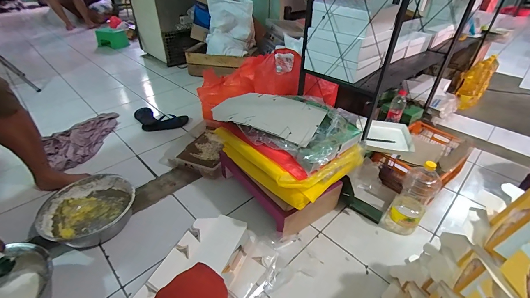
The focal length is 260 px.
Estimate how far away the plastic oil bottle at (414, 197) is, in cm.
91.2
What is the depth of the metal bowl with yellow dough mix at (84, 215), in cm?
96.0
